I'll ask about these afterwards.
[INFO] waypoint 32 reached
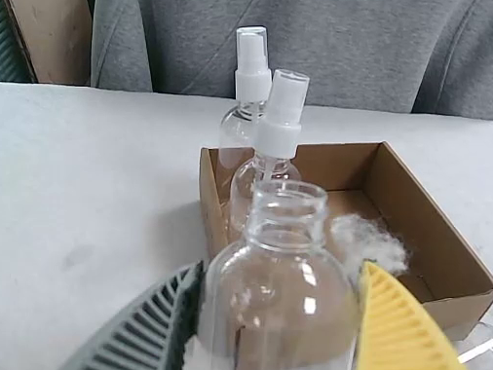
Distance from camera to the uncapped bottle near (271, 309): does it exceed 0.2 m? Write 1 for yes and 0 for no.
0
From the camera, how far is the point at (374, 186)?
0.365 m
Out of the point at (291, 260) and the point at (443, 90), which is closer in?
The point at (291, 260)
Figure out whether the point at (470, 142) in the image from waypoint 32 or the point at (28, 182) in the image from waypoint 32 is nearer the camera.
The point at (28, 182) in the image from waypoint 32
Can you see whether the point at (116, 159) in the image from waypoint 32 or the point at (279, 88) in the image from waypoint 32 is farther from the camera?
The point at (116, 159) in the image from waypoint 32
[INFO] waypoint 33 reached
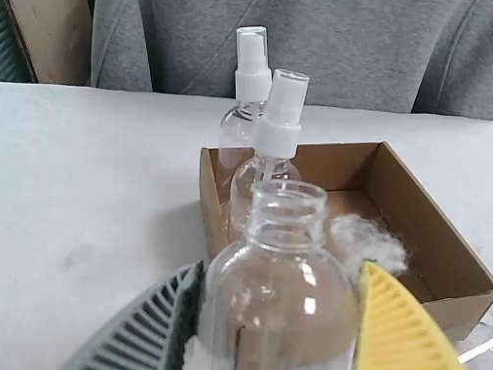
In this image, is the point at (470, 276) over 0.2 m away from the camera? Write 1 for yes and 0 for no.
1
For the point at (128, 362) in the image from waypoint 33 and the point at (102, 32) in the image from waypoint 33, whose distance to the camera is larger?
The point at (102, 32) in the image from waypoint 33
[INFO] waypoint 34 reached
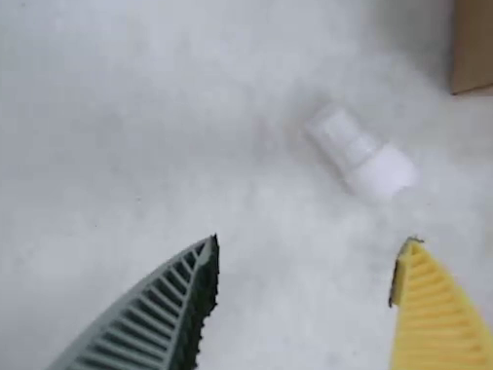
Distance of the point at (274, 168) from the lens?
0.177 m
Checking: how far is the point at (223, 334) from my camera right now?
0.182 m
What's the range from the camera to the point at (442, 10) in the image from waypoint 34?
0.172 m
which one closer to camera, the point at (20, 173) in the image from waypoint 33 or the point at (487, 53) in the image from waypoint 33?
The point at (20, 173) in the image from waypoint 33
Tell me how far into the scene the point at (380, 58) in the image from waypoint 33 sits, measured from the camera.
0.463 m
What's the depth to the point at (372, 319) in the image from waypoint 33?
0.102 m
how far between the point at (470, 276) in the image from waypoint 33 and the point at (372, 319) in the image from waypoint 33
0.195 m
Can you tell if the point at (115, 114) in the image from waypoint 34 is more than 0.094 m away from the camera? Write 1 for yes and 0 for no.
1
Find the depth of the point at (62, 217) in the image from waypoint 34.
0.181 m
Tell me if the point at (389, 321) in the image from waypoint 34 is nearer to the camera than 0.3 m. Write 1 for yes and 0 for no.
1
